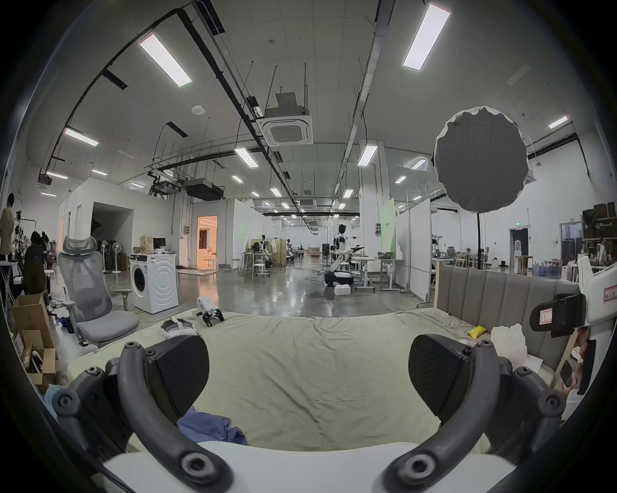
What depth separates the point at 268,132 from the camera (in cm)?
318.2

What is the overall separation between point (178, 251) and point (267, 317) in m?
7.028

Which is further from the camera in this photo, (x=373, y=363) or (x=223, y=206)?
(x=223, y=206)

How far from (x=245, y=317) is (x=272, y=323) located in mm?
218

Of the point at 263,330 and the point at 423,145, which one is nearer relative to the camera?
the point at 263,330

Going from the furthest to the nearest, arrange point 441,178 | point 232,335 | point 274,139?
1. point 274,139
2. point 441,178
3. point 232,335

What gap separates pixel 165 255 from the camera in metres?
2.167

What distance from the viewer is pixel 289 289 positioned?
4.269 m

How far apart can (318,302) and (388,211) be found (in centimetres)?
282.1

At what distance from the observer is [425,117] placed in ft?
13.162

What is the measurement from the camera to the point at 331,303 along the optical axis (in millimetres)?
3184

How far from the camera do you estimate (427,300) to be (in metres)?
2.581

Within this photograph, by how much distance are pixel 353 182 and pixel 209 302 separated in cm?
739.7

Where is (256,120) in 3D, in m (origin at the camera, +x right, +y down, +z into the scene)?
(-0.979, -2.367, 2.778)

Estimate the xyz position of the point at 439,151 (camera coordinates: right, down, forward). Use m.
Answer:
(0.911, -0.667, 0.950)

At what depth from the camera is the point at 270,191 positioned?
788.7 centimetres

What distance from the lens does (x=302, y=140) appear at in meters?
3.542

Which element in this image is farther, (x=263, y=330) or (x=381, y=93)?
(x=381, y=93)

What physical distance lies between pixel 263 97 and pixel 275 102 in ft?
1.483

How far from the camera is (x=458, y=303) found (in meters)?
0.925

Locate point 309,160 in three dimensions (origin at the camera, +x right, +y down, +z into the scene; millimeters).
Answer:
(22, -3844, 7471)

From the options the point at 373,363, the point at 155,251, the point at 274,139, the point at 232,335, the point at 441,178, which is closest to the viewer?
the point at 373,363

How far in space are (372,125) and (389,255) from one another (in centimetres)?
457.4
